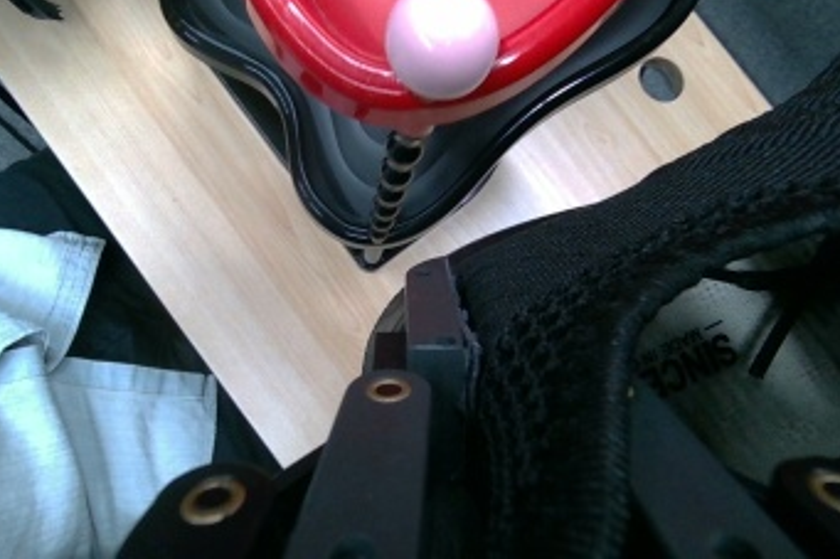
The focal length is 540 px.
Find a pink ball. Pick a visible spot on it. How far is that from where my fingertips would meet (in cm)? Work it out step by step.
Where the fingertips would meet: at (462, 294), depth ≈ 11.2 cm
Pink ball: at (442, 35), depth ≈ 13.7 cm
Forward = object depth - fingertip depth = 13.7 - 11.2 = 2.5 cm
Right of the fingertips ≈ -0.3 cm
Down from the fingertips ≈ -6.5 cm
Straight-line distance = sqrt(forward^2 + right^2 + down^2) = sqrt(2.5^2 + (-0.3)^2 + (-6.5)^2) = 7.0 cm
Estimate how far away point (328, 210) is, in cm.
37.7
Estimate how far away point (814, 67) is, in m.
1.345
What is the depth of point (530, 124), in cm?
34.8
